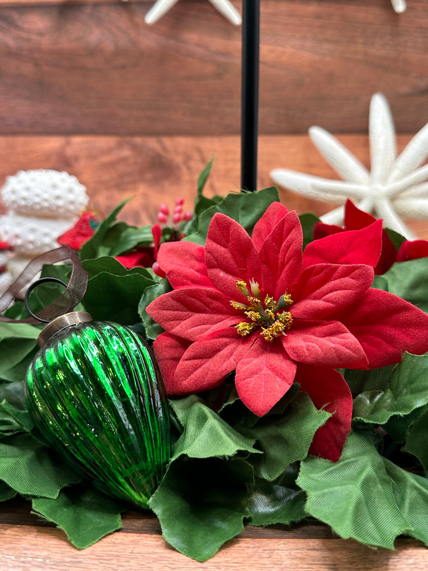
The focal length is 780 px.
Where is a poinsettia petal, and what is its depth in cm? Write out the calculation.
Location: (331, 402)
Endpoints: (321, 368), (336, 460)
Size in pixels = sqrt((336 - 321)^2 + (460 - 368)^2) = 93 px
Physical size ≈ 3.5 cm
Distance = focal length * physical size / size in pixels = 780 * 3.5 / 93 = 29.4 cm
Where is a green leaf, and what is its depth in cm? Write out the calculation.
Location: (353, 493)
Endpoints: (315, 457), (392, 548)
Size in pixels = sqrt((392 - 315)^2 + (548 - 457)^2) = 119 px
Physical size ≈ 4.3 cm
Distance = focal length * physical size / size in pixels = 780 * 4.3 / 119 = 28.2 cm
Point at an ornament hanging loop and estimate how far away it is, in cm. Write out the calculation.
Location: (31, 290)
Endpoints: (30, 314), (48, 278)
Size in pixels = sqrt((48 - 30)^2 + (314 - 278)^2) = 40 px
Physical size ≈ 1.7 cm
Distance = focal length * physical size / size in pixels = 780 * 1.7 / 40 = 33.1 cm
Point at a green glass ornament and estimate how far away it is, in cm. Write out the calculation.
Location: (101, 404)
Endpoints: (60, 317), (145, 505)
Size in pixels = sqrt((145 - 60)^2 + (505 - 317)^2) = 206 px
Physical size ≈ 8.0 cm
Distance = focal length * physical size / size in pixels = 780 * 8.0 / 206 = 30.3 cm
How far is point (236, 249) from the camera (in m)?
0.32
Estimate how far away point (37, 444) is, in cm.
32.0
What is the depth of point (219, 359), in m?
0.30
